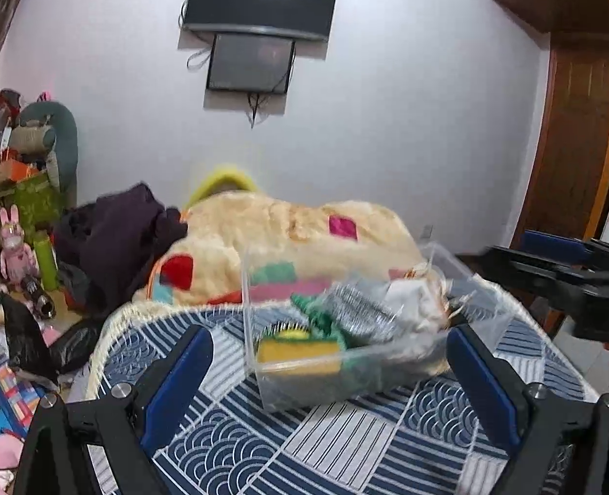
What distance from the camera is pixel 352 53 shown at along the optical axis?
1340 millimetres

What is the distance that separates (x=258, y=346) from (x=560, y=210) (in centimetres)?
225.8

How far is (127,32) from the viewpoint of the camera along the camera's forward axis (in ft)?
3.427

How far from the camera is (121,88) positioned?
1.180m

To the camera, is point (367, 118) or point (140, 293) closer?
point (140, 293)

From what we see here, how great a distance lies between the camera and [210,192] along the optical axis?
1509 millimetres

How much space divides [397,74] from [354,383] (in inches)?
66.24

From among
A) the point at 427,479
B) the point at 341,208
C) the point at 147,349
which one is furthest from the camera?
the point at 341,208

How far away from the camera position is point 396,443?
0.682 ft

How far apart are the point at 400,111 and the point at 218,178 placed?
3.535 feet

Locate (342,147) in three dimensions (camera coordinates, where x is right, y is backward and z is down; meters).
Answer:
(0.202, -1.568, -0.548)

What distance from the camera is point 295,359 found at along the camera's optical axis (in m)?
0.209

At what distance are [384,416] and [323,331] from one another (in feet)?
0.325

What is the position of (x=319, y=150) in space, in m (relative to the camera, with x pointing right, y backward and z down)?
(0.073, -1.551, -0.522)

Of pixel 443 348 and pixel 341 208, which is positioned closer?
pixel 443 348

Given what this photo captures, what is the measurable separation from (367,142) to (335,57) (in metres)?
0.511

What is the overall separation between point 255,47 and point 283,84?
0.238 metres

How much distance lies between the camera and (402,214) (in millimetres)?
1828

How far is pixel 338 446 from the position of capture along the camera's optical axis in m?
0.209

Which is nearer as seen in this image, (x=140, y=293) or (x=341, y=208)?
(x=140, y=293)

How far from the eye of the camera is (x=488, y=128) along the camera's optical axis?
1.663 metres

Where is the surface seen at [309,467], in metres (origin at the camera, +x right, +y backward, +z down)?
(0.000, -0.192, 0.175)

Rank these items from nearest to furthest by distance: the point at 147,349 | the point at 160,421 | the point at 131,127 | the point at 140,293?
1. the point at 160,421
2. the point at 147,349
3. the point at 140,293
4. the point at 131,127
